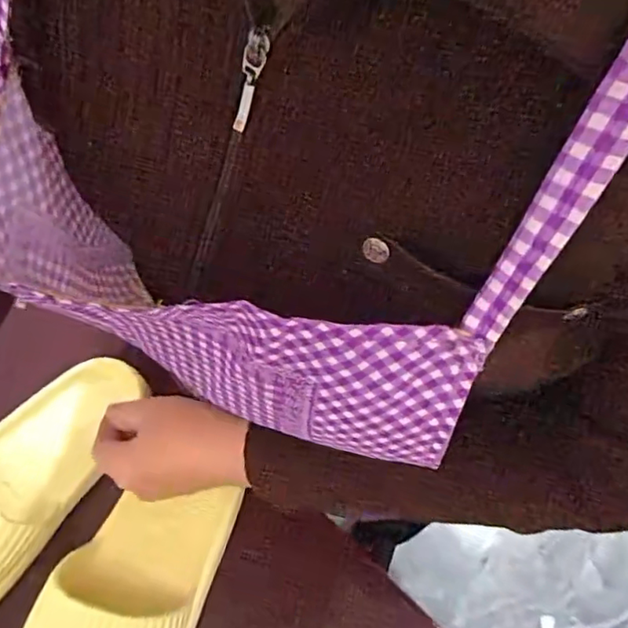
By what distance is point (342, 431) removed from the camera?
230 mm

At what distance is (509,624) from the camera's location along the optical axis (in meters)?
1.15

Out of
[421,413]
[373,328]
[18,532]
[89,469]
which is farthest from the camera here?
[89,469]

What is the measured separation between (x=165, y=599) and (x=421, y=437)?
0.927 ft

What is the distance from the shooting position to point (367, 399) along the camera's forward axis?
20.8 centimetres

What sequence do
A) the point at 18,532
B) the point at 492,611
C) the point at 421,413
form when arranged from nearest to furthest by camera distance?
the point at 421,413 < the point at 18,532 < the point at 492,611

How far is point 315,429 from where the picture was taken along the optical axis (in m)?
0.24

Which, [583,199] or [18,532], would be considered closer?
[583,199]

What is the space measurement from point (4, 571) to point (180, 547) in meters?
0.13

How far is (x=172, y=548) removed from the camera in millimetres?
425

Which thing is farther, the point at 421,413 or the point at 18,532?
the point at 18,532

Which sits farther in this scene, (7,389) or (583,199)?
(7,389)

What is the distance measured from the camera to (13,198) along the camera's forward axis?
22.4 cm

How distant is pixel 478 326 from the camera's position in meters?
0.18

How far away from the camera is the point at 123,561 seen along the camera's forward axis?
41.8 cm

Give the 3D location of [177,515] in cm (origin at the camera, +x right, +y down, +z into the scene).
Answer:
(-10.4, 15.3, 43.4)

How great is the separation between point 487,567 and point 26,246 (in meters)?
1.18

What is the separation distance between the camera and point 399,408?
0.695 ft

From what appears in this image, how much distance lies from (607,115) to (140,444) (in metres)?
0.33

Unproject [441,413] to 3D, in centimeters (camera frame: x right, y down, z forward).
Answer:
(4.5, 3.5, 21.0)

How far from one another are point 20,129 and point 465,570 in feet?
3.94

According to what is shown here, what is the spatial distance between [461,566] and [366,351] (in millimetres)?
1147

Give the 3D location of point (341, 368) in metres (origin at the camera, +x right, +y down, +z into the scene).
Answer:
(0.009, 0.018, 0.196)
